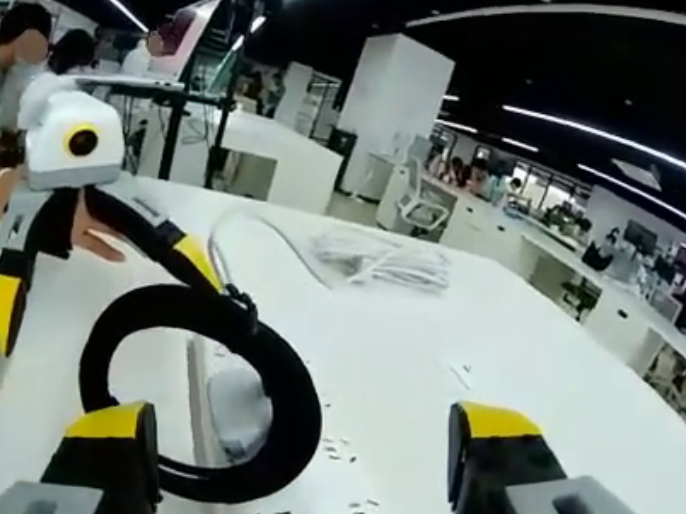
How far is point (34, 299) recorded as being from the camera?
221 millimetres

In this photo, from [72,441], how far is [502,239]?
2.717m

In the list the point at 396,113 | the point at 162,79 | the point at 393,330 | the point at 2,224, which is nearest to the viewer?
the point at 2,224

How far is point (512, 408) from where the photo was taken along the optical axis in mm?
344

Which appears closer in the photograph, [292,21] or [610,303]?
[610,303]

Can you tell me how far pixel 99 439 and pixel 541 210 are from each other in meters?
5.371

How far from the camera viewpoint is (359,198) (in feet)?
15.444

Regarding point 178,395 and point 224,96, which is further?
point 224,96

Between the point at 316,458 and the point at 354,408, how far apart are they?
0.099m

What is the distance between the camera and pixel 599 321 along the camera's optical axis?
1.689 meters

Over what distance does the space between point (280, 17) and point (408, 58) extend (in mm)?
2118

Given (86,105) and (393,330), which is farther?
(393,330)

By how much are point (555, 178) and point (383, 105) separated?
2.815 meters

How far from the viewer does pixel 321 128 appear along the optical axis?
528.6 cm

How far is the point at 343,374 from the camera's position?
1.018 ft

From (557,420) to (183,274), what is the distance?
43.0cm

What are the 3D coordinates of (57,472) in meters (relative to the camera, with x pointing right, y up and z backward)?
(-0.066, -0.053, -0.054)

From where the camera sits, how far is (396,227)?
11.624ft

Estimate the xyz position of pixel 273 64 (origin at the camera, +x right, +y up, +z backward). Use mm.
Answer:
(-997, 2961, -4892)

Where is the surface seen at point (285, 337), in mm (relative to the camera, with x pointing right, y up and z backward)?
(-53, -75, -330)

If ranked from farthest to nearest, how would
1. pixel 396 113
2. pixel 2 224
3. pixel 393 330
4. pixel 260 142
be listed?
pixel 396 113, pixel 260 142, pixel 393 330, pixel 2 224

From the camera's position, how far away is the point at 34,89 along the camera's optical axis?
165 mm

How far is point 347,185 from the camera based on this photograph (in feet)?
15.464
